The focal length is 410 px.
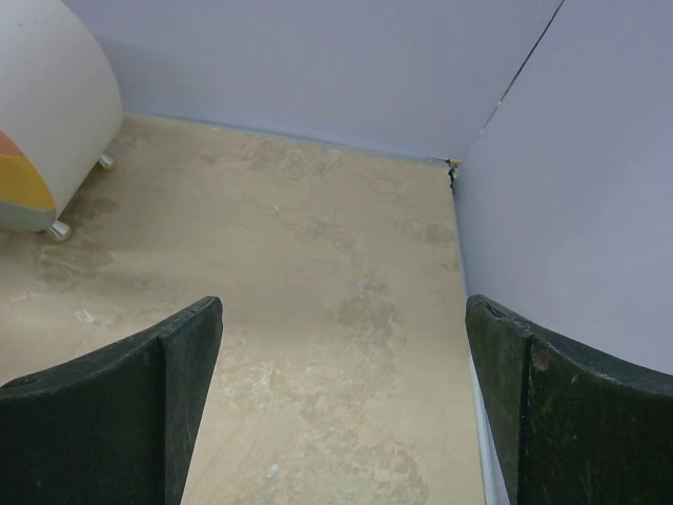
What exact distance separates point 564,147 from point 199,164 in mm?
509

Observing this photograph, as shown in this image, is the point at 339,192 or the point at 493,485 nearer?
the point at 493,485

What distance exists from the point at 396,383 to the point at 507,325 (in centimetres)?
43.6

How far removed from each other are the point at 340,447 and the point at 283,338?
14.6cm

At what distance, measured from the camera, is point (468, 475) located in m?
0.484

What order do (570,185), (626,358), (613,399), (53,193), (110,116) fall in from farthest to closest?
1. (110,116)
2. (570,185)
3. (53,193)
4. (626,358)
5. (613,399)

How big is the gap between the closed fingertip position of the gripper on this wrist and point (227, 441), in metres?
0.378

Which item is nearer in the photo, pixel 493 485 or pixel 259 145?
pixel 493 485

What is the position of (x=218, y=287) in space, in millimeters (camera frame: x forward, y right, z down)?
(541, -164, 39)

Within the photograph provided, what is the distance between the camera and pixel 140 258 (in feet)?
1.769

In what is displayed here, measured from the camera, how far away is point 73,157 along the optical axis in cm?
45.1

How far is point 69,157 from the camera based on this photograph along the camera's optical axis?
17.56 inches

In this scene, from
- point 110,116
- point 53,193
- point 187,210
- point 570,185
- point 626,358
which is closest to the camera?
point 626,358

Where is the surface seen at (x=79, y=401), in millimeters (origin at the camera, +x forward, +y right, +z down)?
(71, -46, 25)

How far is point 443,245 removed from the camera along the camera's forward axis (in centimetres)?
64.9

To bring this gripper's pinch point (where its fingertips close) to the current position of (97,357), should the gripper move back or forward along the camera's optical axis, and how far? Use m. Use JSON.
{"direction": "back", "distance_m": 0.057}

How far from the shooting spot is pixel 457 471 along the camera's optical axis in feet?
1.587

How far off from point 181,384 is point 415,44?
23.68 inches

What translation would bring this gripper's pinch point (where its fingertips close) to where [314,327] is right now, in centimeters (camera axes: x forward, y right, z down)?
(38.9, -3.6, 7.5)

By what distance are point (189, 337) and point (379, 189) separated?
1.928ft

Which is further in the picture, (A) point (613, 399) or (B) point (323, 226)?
(B) point (323, 226)

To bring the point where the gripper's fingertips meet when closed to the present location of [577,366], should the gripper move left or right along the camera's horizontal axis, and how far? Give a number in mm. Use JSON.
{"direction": "right", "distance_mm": 47}

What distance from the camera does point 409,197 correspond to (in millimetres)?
687

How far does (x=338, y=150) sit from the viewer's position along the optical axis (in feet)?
2.327

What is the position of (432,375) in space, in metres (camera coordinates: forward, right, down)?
(0.538, 0.117, 0.153)

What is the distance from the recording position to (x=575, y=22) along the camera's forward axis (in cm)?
50.0

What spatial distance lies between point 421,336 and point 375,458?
168mm
